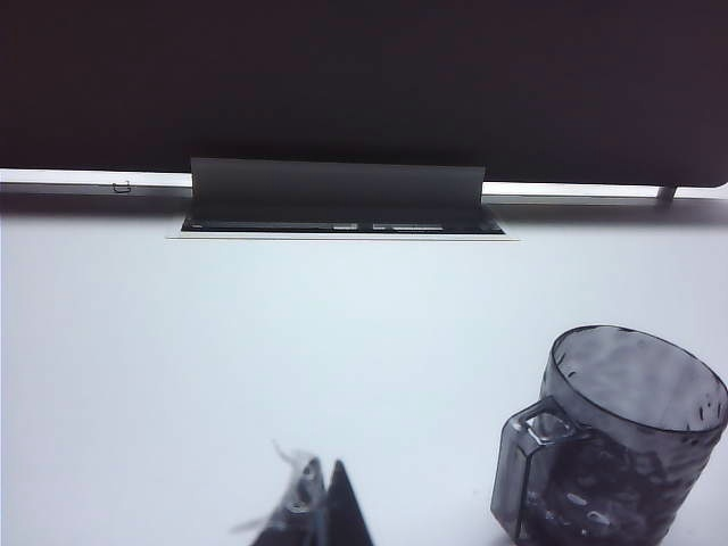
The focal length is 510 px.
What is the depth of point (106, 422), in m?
0.308
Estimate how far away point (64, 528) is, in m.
0.248
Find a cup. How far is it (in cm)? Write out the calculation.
Pixel: (614, 439)
Edges: (529, 406), (686, 496)
Apparent span = √((686 − 529)² + (496 − 406)²) = 181 px
Physical span ≈ 8.0 cm
Depth = focal length × physical span / apparent span = 510 × 8.0 / 181 = 22.5 cm
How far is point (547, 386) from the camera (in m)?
0.241
